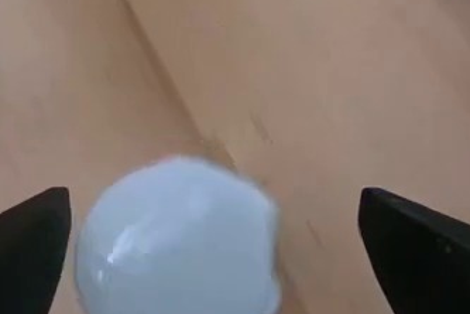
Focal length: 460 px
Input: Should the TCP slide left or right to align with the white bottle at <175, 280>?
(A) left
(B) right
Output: (A) left
